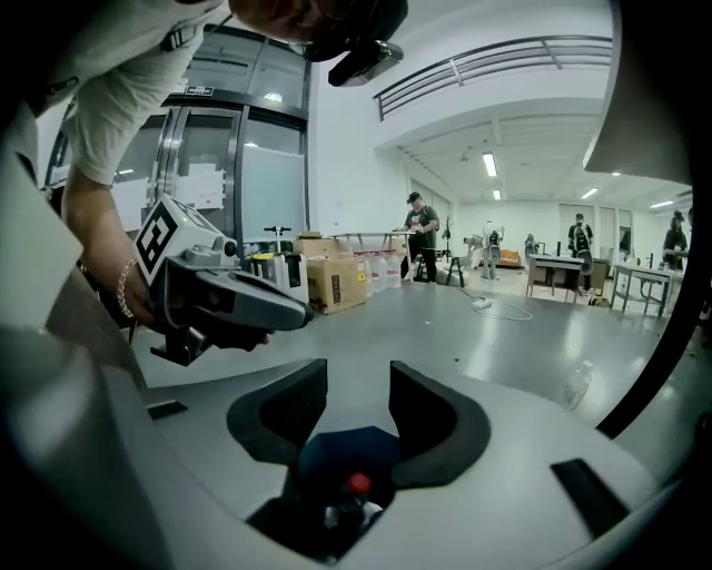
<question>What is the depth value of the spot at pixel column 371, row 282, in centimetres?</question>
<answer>211</answer>
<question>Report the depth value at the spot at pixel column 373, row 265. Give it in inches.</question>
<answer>85</answer>
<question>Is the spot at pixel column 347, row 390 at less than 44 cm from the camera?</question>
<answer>Nope.</answer>
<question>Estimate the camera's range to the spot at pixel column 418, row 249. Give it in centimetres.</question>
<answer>280</answer>
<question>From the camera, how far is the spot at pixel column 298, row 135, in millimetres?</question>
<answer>2052</answer>
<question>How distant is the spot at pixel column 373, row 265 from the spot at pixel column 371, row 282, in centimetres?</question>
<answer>22</answer>
